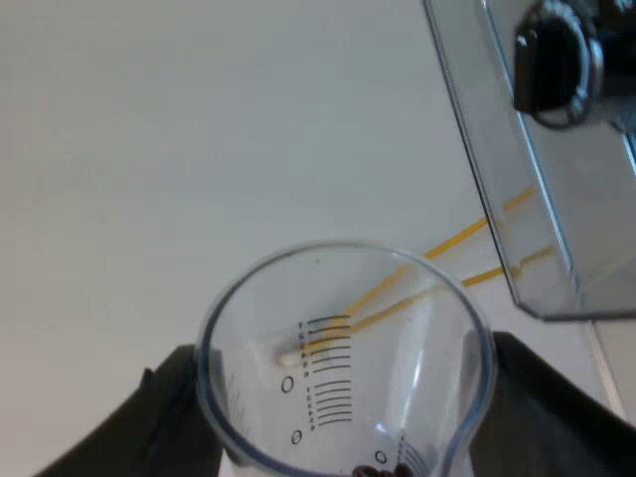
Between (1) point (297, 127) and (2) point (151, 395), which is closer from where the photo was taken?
(2) point (151, 395)

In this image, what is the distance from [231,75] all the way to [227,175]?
112 millimetres

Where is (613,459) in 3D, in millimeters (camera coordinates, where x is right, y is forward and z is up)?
(35, 74, -25)

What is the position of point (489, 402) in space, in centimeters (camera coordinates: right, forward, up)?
(2.7, 10.0, -2.5)

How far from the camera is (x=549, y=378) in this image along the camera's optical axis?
0.316 feet

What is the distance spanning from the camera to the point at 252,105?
2.170ft

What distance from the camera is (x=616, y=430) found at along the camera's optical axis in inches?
3.19

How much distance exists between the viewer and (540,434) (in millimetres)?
83

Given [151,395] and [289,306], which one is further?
[289,306]

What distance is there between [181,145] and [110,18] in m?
0.154

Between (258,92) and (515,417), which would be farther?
(258,92)

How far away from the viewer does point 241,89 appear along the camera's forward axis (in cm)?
66.1

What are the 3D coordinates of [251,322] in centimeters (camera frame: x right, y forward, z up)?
(-1.5, 12.5, -1.4)

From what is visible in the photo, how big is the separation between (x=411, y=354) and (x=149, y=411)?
69 mm

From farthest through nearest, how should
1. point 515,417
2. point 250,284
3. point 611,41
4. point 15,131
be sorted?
point 15,131 > point 611,41 > point 250,284 > point 515,417

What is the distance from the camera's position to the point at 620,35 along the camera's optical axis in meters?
0.139

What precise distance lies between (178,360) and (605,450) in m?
0.069

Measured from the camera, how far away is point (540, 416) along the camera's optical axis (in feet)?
0.283

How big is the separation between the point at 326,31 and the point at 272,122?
0.125 metres

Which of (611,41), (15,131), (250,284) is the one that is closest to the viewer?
(250,284)

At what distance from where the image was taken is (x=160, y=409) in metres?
0.090

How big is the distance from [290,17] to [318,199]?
20.9 centimetres

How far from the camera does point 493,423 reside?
0.326 ft
